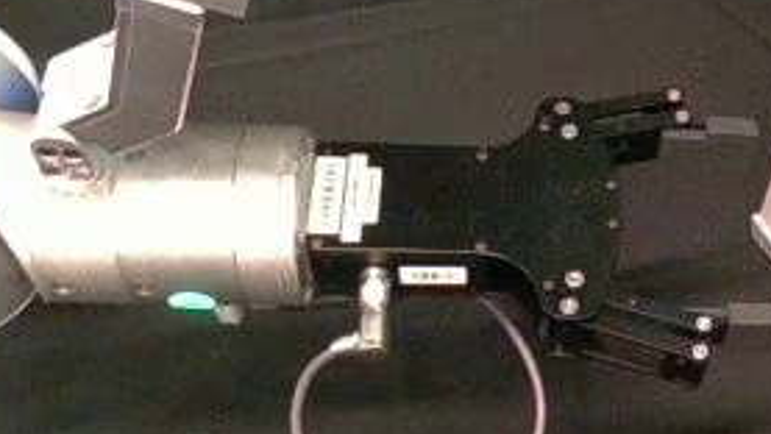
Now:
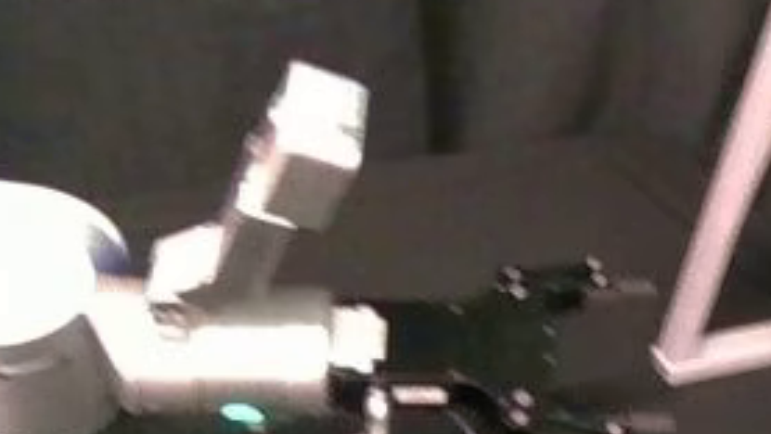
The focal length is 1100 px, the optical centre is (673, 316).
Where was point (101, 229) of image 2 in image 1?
[4, 53]
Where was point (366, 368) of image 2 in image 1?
[354, 237]
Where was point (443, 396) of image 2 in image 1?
[466, 276]
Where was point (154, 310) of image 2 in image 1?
[38, 152]
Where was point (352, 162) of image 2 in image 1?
out of view
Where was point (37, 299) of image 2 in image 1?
out of view
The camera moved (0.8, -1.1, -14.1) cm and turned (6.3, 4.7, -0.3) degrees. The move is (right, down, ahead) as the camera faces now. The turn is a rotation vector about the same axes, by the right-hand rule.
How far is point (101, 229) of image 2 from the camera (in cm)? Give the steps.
Same point in image 1: (4, 53)
Lens distortion: too large to triangulate
Depth by eye ≈ 46.7 cm
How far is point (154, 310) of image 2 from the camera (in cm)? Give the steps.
Same point in image 1: (38, 152)
Lens distortion: small
Corrected for the turn = (38, 152) rotated by (-6.3, -4.7, 0.3) degrees = (-80, 265)
Parallax in x = -80 − 154 = -234 px
Pixels from centre = -80 − 673 = -753 px
Depth = (focal length × move right − pixels from centre × move ahead) ÷ parallax = (1100 × 0.8 − (-753) × (-14.1)) ÷ (-234) = (880 − 10617.3) ÷ (-234) = -9737.3 ÷ (-234) = 41.6 cm
